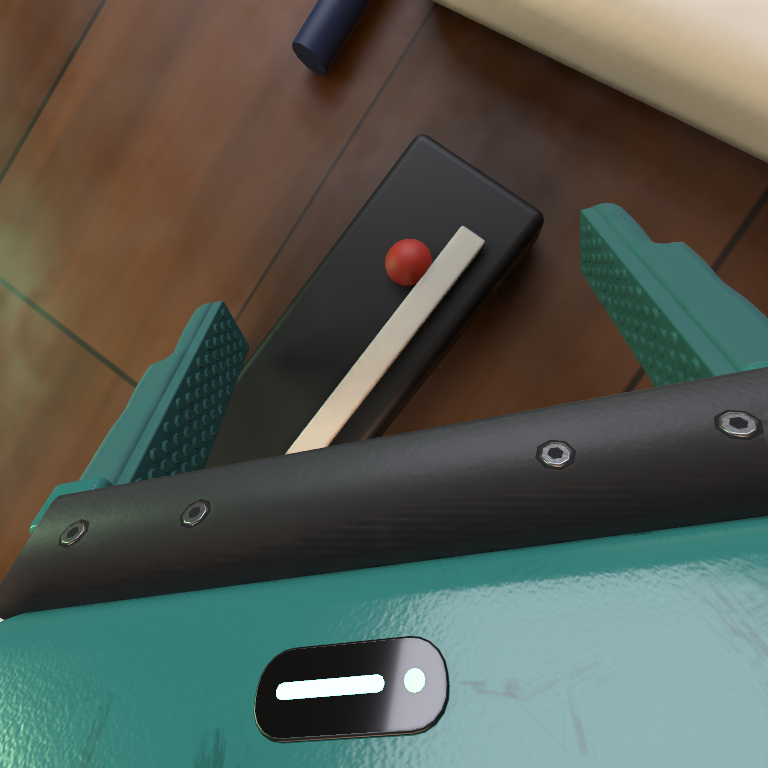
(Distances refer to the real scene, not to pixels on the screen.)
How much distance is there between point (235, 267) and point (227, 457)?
3.12 inches

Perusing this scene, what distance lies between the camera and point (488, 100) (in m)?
0.18

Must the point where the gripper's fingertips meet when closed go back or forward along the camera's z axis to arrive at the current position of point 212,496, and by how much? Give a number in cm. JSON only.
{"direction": "back", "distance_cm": 8.0}

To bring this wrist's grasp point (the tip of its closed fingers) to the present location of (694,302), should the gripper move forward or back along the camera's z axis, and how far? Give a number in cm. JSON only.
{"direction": "back", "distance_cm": 5.9}

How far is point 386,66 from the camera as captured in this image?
187 mm

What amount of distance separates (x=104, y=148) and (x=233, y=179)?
6.6 cm

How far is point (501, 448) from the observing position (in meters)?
0.06

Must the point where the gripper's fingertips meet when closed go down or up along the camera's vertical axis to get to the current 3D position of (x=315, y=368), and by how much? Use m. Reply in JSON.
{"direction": "down", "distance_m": 0.026}

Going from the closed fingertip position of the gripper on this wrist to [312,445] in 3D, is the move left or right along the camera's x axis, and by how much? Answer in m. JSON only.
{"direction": "left", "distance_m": 0.029}

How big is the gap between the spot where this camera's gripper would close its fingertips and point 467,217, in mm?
35

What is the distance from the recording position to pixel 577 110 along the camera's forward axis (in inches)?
6.78

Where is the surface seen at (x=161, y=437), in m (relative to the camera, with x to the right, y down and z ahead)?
(-0.052, 0.013, 0.110)

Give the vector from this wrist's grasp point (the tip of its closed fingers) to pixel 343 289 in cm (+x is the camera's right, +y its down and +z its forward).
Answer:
(-1.8, -0.2, 1.6)

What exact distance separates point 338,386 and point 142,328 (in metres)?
0.10

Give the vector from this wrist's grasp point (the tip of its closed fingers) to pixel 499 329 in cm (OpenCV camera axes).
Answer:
(3.8, 1.1, 2.4)

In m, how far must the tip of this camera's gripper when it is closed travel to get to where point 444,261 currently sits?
0.02

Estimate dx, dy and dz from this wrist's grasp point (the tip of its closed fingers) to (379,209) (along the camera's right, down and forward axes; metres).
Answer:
(-0.006, -0.029, 0.015)

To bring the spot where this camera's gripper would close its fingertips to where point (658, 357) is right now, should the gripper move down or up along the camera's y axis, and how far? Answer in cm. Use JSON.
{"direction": "down", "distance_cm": 2.6}

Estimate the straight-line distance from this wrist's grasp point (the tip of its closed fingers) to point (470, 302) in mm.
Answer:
26

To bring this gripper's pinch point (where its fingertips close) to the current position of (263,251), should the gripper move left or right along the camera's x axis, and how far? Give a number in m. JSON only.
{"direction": "left", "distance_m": 0.054}
